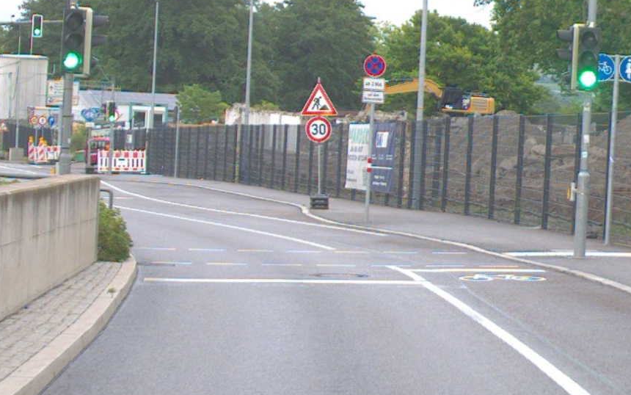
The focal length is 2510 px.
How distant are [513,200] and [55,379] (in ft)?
119

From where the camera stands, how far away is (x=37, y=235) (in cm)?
1993

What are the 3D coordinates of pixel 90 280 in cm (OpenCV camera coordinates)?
(-221, 81, 2487)

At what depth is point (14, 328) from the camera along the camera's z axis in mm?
18208

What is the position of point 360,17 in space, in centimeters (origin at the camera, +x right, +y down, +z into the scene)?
(104, -412, 5777)

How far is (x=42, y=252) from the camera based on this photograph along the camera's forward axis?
808 inches

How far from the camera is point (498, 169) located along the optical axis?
52481 mm

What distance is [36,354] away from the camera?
16.5 metres

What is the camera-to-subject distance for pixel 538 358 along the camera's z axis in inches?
727

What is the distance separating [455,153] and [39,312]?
1474 inches

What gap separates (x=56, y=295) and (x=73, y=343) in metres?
4.37

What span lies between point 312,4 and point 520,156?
29.9ft

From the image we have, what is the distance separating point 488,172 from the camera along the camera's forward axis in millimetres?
53320

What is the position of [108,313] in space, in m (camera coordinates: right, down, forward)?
(-1.68, 0.93, 20.58)

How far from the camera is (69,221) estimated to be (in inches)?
901

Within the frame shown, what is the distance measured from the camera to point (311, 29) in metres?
57.8
